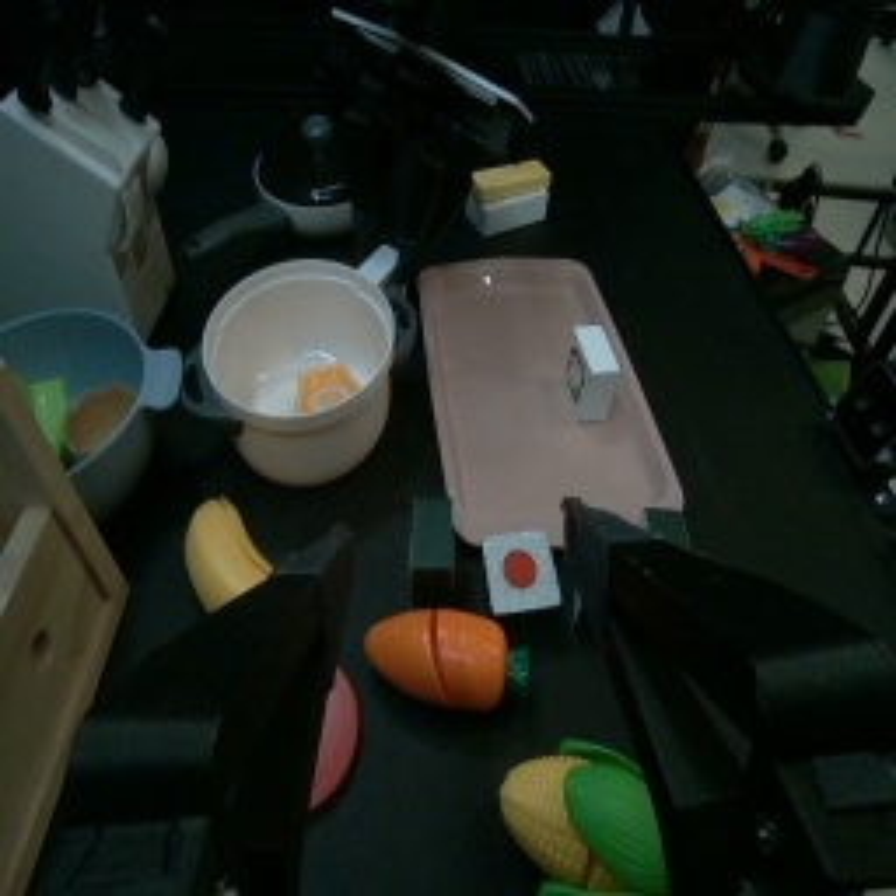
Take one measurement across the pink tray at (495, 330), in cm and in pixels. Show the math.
True size ≈ 17.2 cm
Edges: (436, 418), (634, 376)
Size in pixels = √((634 - 436)² + (418 - 376)²) = 202 px
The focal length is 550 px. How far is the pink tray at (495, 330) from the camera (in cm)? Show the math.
Distance = focal length · true size / size in pixels = 550 · 17.2 / 202 = 46.8 cm
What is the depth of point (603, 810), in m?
0.232
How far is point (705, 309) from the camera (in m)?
0.523
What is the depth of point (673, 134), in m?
0.743
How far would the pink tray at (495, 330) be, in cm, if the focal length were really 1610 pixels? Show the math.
Distance = focal length · true size / size in pixels = 1610 · 17.2 / 202 = 137.1 cm
